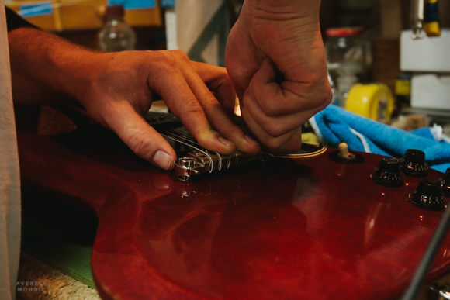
Q: How wide is the clear glass bottle at pixel (345, 59) where the fingers would close on it? Roughly is fine. Write numbers in words.
A: seven centimetres
Q: How wide is the plastic container at pixel (116, 32) where the fingers would close on it? Roughly is fine. Write numbers in words.
A: eight centimetres
Q: Work out how long the guitar bridge is. Roughly is fine. Write numbers in words.
A: nine centimetres
Q: Please, the length of the clear glass bottle at pixel (345, 59)? Roughly is fine. Write numbers in words.
A: fifteen centimetres
Q: how far apart the plastic container at pixel (116, 32) and the guitar bridge at pixel (212, 162)
Roughly is fine. Write numbers in words.
A: eighty-six centimetres
Q: Estimate the camera's range to the guitar bridge. Roughly is fine. Write numbers in words.
A: fifty-one centimetres
